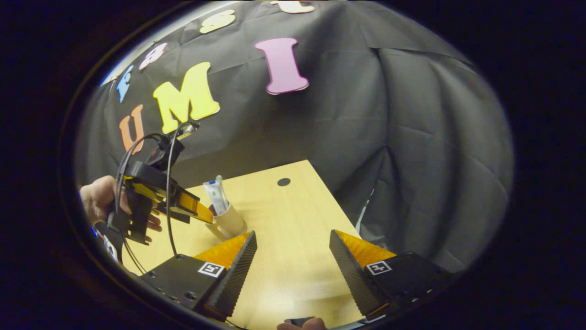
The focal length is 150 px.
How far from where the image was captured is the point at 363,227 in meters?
1.133

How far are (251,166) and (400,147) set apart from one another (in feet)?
2.683

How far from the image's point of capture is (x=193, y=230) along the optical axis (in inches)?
14.84

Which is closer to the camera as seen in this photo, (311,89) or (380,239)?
(311,89)

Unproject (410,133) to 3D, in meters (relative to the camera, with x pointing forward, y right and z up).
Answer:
(0.546, 0.586, 0.202)

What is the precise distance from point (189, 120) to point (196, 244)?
602 mm

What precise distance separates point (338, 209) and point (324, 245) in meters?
0.147

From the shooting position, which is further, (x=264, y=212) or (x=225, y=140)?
(x=225, y=140)

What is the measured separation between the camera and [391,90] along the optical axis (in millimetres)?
555

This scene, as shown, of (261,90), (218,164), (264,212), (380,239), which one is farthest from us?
(380,239)

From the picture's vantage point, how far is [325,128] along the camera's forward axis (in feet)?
2.279

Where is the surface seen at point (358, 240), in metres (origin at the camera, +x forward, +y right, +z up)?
(0.108, 0.057, -0.073)

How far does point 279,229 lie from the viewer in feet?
1.271

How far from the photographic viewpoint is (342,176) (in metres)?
0.863

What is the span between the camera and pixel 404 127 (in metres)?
0.580

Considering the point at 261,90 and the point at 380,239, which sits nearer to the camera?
the point at 261,90

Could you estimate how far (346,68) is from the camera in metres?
0.548

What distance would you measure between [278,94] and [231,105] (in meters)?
0.217

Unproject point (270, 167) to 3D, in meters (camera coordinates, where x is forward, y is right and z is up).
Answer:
(0.744, -0.119, 0.009)

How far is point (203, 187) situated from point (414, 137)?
1116mm

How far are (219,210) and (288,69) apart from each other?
0.681 meters

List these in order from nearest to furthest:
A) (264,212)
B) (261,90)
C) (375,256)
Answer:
(375,256) → (264,212) → (261,90)

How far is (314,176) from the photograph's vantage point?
24.44 inches
